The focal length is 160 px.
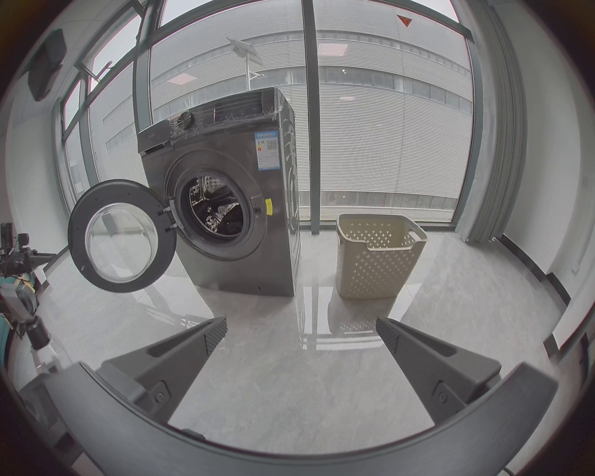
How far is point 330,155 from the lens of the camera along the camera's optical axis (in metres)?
1.053

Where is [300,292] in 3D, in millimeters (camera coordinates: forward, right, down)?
(801, 9, 285)

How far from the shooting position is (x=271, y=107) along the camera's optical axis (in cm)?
35.1

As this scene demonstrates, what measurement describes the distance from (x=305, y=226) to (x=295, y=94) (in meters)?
0.991

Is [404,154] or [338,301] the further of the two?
[404,154]

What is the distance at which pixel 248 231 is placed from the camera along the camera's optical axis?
1.904 feet

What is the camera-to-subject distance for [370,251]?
572mm

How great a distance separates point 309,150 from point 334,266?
75.2cm

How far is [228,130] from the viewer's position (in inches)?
15.31

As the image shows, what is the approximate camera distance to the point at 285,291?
0.737 metres

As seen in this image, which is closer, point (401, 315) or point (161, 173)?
point (161, 173)

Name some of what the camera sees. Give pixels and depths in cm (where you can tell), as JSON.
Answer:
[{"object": "basket", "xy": [377, 254], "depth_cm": 57.8}, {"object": "machine", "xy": [223, 192]}]

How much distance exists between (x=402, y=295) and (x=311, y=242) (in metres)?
0.702

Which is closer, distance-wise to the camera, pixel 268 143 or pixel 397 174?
pixel 268 143

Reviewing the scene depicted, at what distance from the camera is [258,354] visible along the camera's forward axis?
533mm

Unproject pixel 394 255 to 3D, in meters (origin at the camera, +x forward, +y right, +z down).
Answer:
(0.575, 0.380, 0.073)

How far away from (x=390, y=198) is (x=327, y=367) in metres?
1.279

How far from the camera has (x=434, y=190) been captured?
3.701ft
